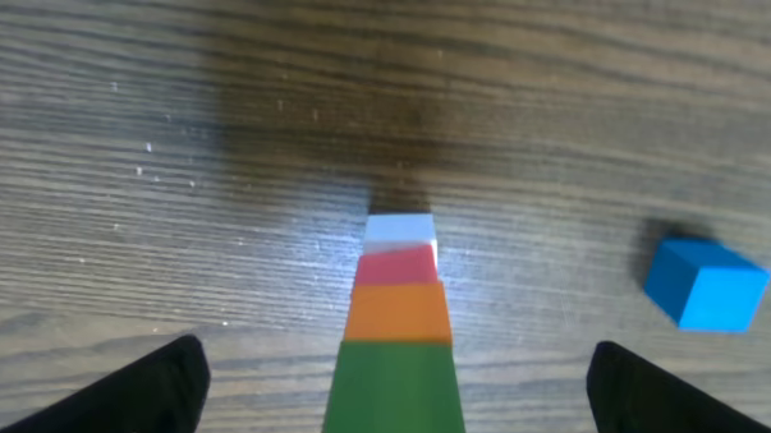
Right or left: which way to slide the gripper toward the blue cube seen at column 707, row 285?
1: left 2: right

2: right

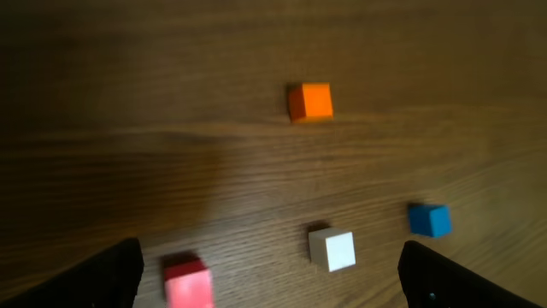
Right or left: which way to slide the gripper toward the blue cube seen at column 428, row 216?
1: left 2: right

2: right

